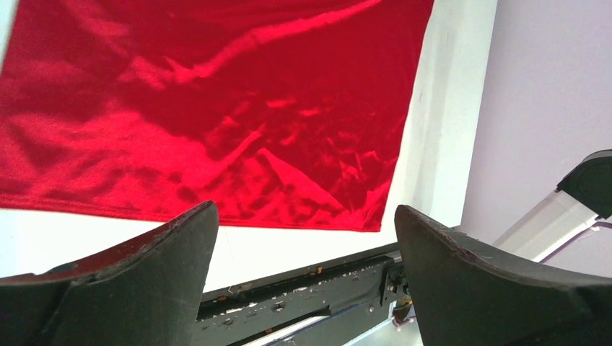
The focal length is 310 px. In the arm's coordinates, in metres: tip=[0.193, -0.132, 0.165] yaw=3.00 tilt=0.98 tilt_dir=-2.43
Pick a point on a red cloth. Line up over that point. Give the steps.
Red cloth: pixel (181, 102)
Where the gripper would land: (174, 168)
Offset right in the picture ≈ 0.011 m
Offset up in the picture ≈ 0.055 m
Picture right, in the arm's axes = (cos(yaw), sin(yaw)) = (cos(3.00), sin(3.00)) = (-0.990, 0.141)
Picture up, in the arm's axes = (-sin(yaw), cos(yaw)) = (-0.141, -0.990)
Move = offset right × picture right + offset up × picture up = 0.011 × (-0.990, 0.141) + 0.055 × (-0.141, -0.990) = (-0.019, -0.053) m
Target = tip + move = (0.193, -0.132) + (-0.019, -0.053) = (0.174, -0.185) m
Length of the move = √((-0.019)² + (-0.053)²) = 0.056 m
Lined up to begin with (within 0.02 m)? 0.056 ≥ 0.02, so no
